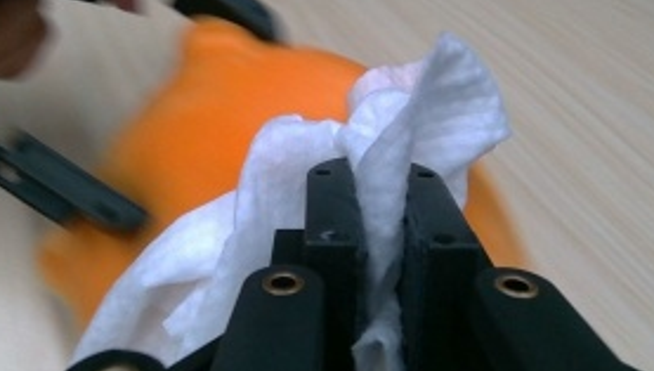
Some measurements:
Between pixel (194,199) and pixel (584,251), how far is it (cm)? 19.5 centimeters
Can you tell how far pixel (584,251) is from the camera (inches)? 9.4 inches.
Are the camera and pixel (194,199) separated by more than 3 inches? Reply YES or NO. YES
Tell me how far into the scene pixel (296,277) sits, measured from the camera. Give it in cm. 6.9 centimeters.
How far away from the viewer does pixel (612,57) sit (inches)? Roughly 13.4 inches.
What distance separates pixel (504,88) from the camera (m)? Depth: 0.307 meters.
